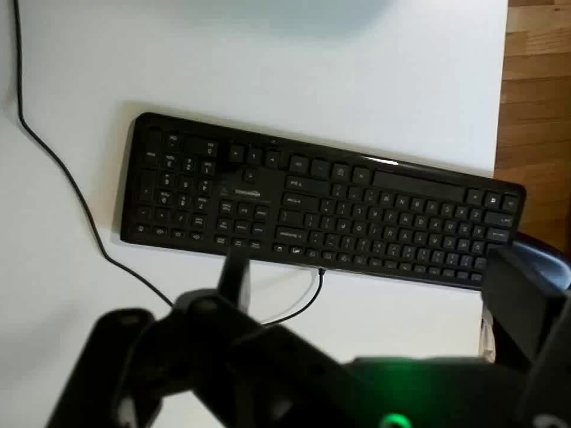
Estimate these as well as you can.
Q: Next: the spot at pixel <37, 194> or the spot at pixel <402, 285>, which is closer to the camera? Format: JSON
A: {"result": "spot at pixel <37, 194>"}
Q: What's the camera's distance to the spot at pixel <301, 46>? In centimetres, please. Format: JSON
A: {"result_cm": 44.7}
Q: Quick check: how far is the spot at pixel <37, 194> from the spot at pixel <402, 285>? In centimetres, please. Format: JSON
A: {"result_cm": 43.0}
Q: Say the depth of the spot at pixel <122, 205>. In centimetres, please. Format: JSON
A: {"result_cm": 46.8}
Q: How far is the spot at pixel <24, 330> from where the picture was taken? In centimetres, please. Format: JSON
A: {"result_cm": 49.4}
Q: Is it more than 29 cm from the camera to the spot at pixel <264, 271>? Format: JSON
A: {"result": true}
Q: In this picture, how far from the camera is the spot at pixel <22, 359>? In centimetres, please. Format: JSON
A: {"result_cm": 50.4}
